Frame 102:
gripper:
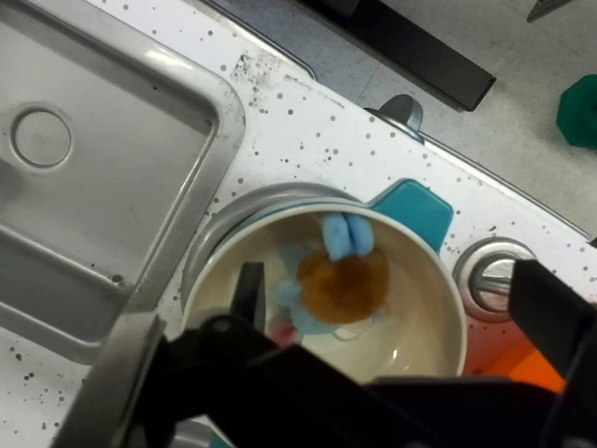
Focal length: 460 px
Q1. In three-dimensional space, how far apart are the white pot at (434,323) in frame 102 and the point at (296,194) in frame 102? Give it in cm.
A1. 9.7 cm

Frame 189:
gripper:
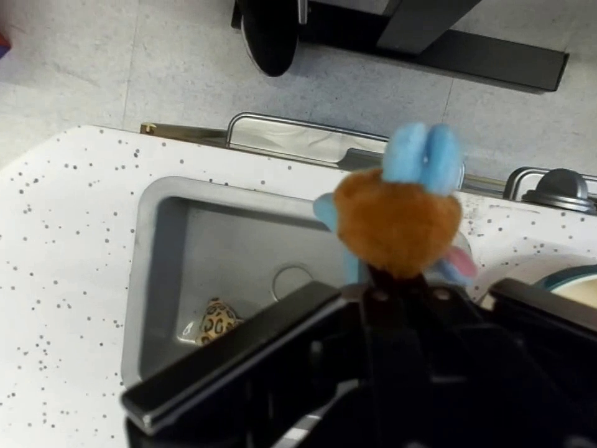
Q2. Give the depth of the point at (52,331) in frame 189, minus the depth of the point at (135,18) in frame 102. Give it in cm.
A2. 12.4 cm

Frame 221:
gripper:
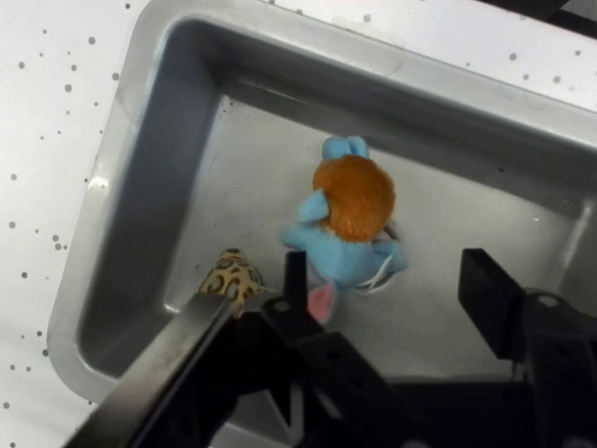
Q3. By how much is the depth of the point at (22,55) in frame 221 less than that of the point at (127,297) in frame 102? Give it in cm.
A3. 12.5 cm

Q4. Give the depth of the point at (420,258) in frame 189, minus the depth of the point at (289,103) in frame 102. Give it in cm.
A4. -11.9 cm

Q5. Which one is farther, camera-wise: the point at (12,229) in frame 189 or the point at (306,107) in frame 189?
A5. The point at (306,107) in frame 189

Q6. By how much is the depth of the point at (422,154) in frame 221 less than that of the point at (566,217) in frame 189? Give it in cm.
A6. 8.2 cm

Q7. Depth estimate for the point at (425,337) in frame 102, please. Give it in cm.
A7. 21.2 cm

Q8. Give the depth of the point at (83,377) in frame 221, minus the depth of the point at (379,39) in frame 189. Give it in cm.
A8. -58.7 cm

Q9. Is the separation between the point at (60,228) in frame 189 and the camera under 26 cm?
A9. No

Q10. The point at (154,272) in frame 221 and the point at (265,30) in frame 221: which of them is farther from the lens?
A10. The point at (154,272) in frame 221

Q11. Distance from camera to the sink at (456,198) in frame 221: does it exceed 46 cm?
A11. No

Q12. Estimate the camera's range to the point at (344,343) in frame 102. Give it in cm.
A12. 23.2 cm

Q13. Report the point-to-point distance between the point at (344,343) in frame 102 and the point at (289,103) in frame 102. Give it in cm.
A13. 13.4 cm

